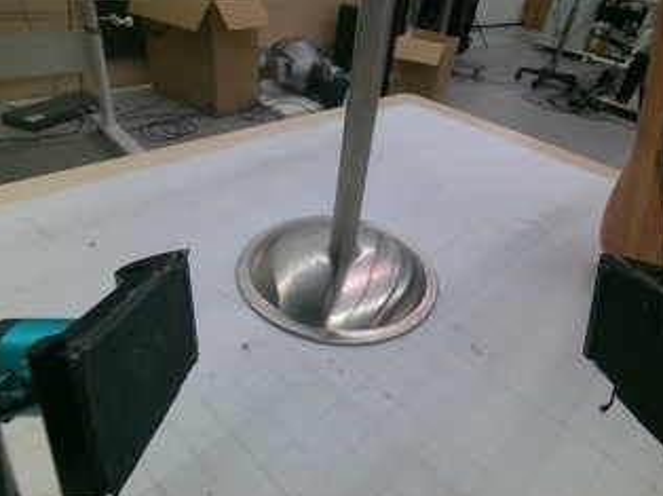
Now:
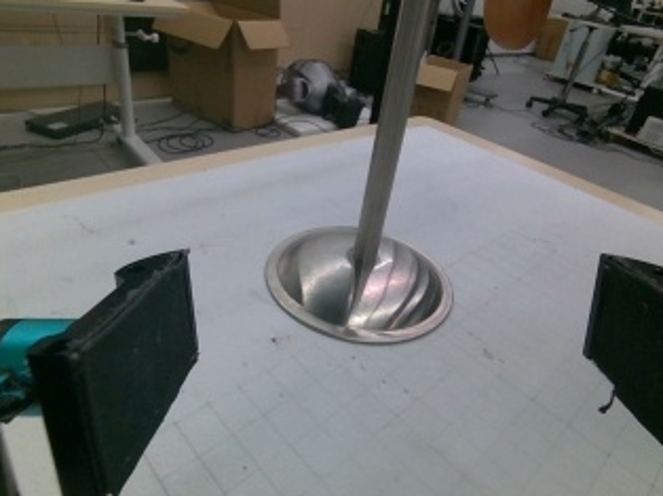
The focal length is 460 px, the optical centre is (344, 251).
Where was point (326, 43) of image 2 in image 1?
[309, 20]
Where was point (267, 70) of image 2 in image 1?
[248, 51]
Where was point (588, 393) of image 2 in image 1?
[583, 387]
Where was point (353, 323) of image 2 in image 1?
[331, 324]
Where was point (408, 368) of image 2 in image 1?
[390, 370]
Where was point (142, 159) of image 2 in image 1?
[124, 149]
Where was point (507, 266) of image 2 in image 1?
[496, 251]
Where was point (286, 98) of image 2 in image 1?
[270, 79]
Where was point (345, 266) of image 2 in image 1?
[321, 261]
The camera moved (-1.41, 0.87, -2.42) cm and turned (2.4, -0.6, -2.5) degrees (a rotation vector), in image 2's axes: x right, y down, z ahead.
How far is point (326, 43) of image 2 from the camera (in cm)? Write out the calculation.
Same point in image 1: (309, 20)
Lens distortion: small
Corrected for the turn = (309, 20) rotated by (-2.4, 0.6, 2.5) degrees = (324, 43)
Shift in x = 324 − 326 = -2 px, too small to triangulate
Depth ≈ 318.9 cm
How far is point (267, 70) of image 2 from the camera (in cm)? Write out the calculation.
Same point in image 1: (248, 51)
Lens distortion: small
Corrected for the turn = (248, 51) rotated by (-2.4, 0.6, 2.5) degrees = (263, 70)
Shift in x = 263 − 267 = -4 px, too small to triangulate
Depth ≈ 233.9 cm
